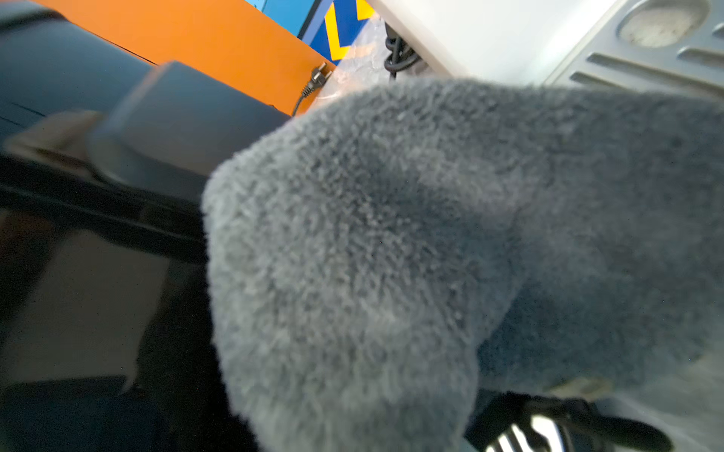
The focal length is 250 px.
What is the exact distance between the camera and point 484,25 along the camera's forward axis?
0.438 ft

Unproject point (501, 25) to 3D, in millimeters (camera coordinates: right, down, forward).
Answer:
(78, -97, 134)

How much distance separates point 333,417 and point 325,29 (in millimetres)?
549

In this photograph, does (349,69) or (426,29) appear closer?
(426,29)

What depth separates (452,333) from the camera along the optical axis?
0.215 feet

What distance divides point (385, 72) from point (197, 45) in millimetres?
383

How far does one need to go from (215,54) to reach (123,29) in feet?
0.480

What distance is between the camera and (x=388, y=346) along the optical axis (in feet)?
0.212

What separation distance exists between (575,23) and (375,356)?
0.621 ft

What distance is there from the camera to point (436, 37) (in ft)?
0.441

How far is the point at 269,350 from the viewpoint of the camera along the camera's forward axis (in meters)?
0.063

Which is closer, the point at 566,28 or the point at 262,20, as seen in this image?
the point at 566,28

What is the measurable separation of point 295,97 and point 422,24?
0.507m

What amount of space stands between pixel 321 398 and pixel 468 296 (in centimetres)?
4.5

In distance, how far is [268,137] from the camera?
0.211ft

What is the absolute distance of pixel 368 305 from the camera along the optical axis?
6.4 cm

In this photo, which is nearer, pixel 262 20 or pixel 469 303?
pixel 469 303

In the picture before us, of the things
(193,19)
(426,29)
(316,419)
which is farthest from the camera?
(193,19)

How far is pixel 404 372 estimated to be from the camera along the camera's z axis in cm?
6.5

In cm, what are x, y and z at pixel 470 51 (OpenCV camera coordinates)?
(6.4, -8.7, 14.0)

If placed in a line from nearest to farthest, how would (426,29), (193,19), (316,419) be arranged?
(316,419)
(426,29)
(193,19)

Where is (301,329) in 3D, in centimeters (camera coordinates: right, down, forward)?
(-1.3, 2.5, 6.4)

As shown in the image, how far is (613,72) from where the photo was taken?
4.80 inches
